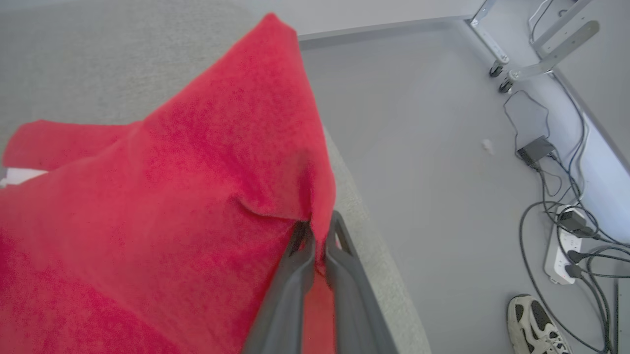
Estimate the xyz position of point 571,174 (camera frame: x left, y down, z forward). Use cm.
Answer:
(-79.9, -0.6, 72.4)

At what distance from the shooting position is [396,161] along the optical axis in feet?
2.070

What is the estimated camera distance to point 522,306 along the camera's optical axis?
20.39 inches

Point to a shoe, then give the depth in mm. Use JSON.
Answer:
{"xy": [536, 324], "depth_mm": 485}

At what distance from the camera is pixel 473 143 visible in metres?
0.698

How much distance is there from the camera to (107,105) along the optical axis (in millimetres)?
206

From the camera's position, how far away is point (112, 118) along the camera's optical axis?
0.665ft

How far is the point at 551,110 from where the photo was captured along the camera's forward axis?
32.12 inches

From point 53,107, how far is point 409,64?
0.836m

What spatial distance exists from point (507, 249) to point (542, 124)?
48.8cm

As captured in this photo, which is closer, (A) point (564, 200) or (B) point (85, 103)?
(B) point (85, 103)

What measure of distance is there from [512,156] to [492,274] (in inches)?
14.38

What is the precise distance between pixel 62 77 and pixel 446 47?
99.5 centimetres

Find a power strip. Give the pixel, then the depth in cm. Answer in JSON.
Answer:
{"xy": [566, 246], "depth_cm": 62.3}

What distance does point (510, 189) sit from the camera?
26.13 inches

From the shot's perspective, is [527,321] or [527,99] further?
[527,99]

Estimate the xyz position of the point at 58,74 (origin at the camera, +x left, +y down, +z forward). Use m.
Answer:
(0.234, -0.094, 0.210)

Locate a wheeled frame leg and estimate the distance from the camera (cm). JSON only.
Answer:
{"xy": [522, 73], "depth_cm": 77.7}

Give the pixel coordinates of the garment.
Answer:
[172,196]

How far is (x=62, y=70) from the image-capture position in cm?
21.3
